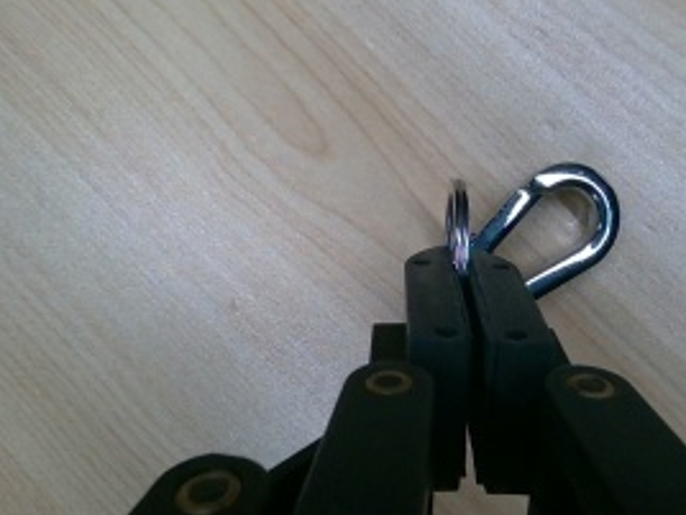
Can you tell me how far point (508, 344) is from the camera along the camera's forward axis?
74mm

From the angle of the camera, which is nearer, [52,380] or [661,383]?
[661,383]

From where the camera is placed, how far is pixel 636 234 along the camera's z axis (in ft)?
0.375

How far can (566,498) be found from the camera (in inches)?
2.48

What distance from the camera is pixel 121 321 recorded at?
0.137 meters

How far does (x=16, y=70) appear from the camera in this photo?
0.473 ft

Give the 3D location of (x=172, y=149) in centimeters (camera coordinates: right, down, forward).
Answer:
(-3.9, -2.5, 13.6)

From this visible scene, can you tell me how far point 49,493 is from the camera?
0.138 metres

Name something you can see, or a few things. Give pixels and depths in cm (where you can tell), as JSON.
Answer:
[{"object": "polished silver metal snap hook", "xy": [561, 226], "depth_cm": 11.8}, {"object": "small silver metal split ring", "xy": [456, 221]}]

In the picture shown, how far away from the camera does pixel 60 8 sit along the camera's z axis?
0.143 meters

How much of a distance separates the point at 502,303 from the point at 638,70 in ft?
0.230

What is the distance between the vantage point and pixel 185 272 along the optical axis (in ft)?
0.440

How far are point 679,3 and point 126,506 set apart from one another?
0.554ft

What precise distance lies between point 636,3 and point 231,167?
0.097m

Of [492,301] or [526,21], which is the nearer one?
[492,301]

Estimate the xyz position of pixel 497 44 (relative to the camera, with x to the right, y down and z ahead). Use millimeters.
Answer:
(35, -47, 122)

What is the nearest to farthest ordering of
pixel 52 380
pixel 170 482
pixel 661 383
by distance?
pixel 170 482, pixel 661 383, pixel 52 380

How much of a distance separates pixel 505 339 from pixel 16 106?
0.428ft
